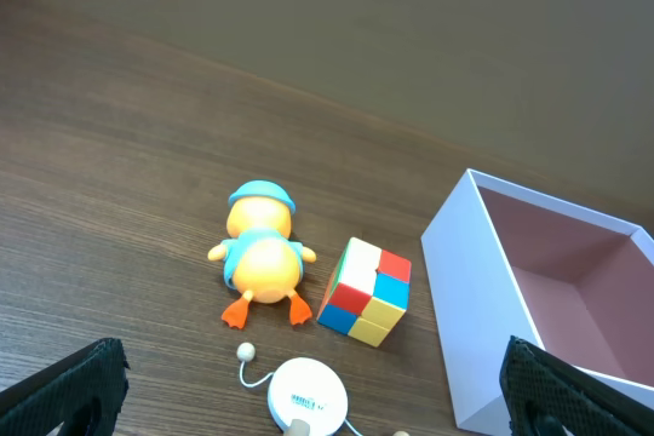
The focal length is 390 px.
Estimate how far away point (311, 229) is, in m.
0.369
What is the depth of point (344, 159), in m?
0.483
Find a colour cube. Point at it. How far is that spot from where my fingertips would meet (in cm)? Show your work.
Where the fingertips would meet: at (311, 358), depth ≈ 9.5 cm
Colour cube: at (367, 291), depth ≈ 26.2 cm
Ahead = object depth - fingertip depth = 26.2 - 9.5 = 16.7 cm
Right of the fingertips ≈ 3.6 cm
Down from the fingertips ≈ 1.4 cm
Distance = √(ahead² + right² + down²) = √(16.7² + 3.6² + 1.4²) = 17.1 cm
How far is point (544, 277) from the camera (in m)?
0.424
